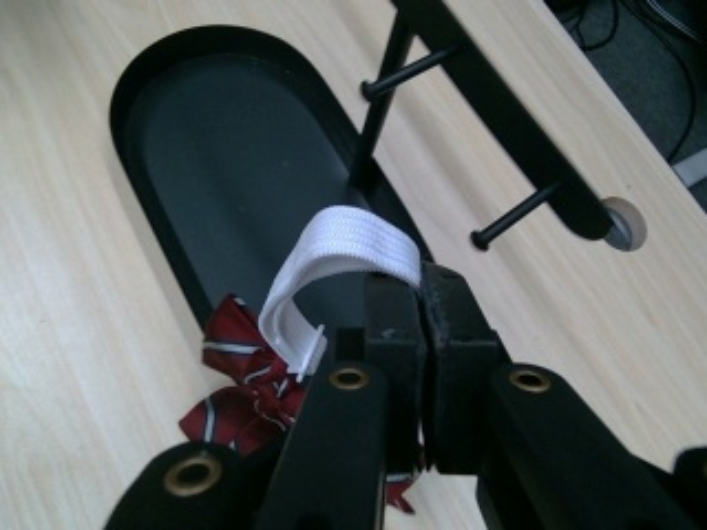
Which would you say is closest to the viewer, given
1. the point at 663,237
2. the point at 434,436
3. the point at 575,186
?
the point at 434,436

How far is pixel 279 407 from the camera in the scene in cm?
29.5

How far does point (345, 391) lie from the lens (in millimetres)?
68

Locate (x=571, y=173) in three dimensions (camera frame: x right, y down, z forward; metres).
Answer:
(0.078, -0.033, 0.169)

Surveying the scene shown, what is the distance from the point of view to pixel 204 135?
35.9cm

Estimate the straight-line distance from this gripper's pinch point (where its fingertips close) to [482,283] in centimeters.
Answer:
26.3

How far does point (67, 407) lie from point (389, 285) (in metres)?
0.27

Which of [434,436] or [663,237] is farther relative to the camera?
[663,237]

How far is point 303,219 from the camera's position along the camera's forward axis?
35.1cm

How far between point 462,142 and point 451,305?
0.34 metres

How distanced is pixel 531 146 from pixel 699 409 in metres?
0.31

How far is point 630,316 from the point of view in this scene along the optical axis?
372 millimetres

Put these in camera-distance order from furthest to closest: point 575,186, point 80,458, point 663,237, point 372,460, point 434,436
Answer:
point 663,237
point 80,458
point 575,186
point 434,436
point 372,460

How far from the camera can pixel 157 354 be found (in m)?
0.31

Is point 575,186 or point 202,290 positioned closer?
point 575,186

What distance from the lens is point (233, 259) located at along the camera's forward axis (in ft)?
1.10

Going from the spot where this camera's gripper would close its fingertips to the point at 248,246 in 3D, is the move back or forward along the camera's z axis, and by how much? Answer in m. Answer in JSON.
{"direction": "forward", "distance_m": 0.226}

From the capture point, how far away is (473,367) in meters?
0.08

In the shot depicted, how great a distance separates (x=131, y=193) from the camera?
0.34m

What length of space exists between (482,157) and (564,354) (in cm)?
16.8

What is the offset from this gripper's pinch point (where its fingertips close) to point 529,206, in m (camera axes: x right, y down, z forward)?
(0.054, -0.028, 0.064)

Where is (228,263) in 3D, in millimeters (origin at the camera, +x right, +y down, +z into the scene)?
(-86, -1, 333)

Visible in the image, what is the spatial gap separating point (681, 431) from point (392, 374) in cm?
37.5

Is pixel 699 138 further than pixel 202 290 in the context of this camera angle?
Yes

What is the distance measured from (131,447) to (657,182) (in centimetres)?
46.0

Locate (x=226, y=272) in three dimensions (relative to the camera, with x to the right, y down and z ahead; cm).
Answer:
(-8.7, 0.5, 33.1)

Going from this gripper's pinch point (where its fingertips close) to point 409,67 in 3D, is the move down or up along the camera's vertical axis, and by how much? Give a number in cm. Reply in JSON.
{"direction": "up", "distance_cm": 8.2}
